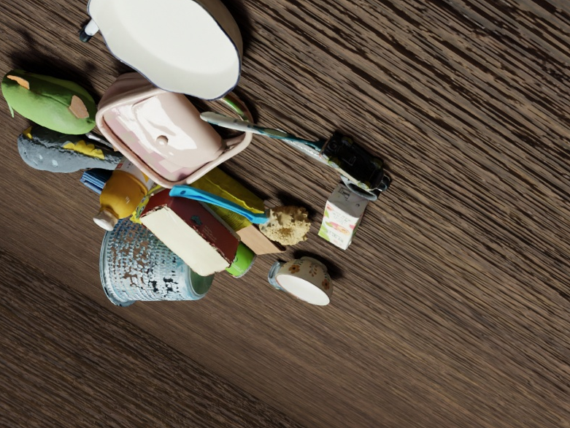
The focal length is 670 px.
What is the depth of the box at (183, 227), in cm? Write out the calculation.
Opposite edges: (151, 195), (229, 265)
Physical size ~ 17.8 cm
Apparent size = sqrt((229 - 151)**2 + (265 - 195)**2) = 105 px
Distance = focal length * physical size / apparent size = 670 * 17.8 / 105 = 113.6 cm
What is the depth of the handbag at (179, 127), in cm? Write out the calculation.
Opposite edges: (107, 88), (231, 158)
Physical size ~ 21.1 cm
Apparent size = sqrt((231 - 107)**2 + (158 - 88)**2) = 142 px
Distance = focal length * physical size / apparent size = 670 * 21.1 / 142 = 99.6 cm
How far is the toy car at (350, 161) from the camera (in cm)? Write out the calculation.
Opposite edges: (326, 141), (388, 186)
Physical size ~ 10.1 cm
Apparent size = sqrt((388 - 326)**2 + (186 - 141)**2) = 77 px
Distance = focal length * physical size / apparent size = 670 * 10.1 / 77 = 87.9 cm
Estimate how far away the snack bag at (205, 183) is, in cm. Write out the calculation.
Opposite edges: (151, 188), (263, 214)
Physical size ~ 21.0 cm
Apparent size = sqrt((263 - 151)**2 + (214 - 188)**2) = 115 px
Distance = focal length * physical size / apparent size = 670 * 21.0 / 115 = 122.3 cm
